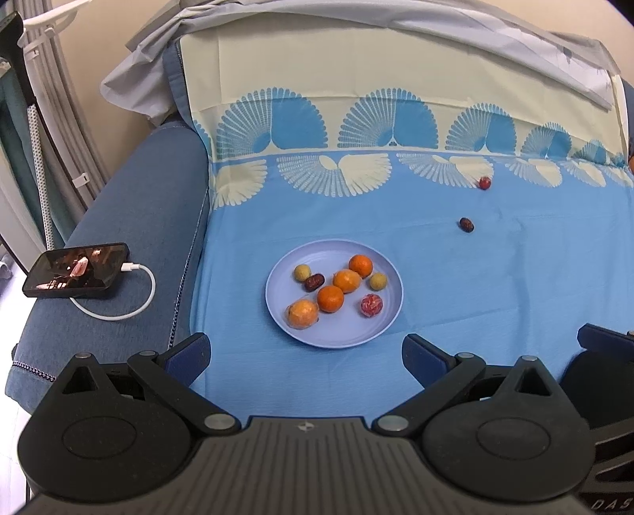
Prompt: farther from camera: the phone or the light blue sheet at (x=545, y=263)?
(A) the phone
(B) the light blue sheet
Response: (B) the light blue sheet

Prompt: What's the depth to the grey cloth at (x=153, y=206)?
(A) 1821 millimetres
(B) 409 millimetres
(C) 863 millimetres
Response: (B) 409 millimetres

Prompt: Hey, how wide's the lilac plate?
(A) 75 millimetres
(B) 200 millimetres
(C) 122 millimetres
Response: (B) 200 millimetres

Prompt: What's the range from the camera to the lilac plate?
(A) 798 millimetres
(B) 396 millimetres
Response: (B) 396 millimetres

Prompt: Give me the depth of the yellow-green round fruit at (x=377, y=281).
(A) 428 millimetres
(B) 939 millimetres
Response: (A) 428 millimetres

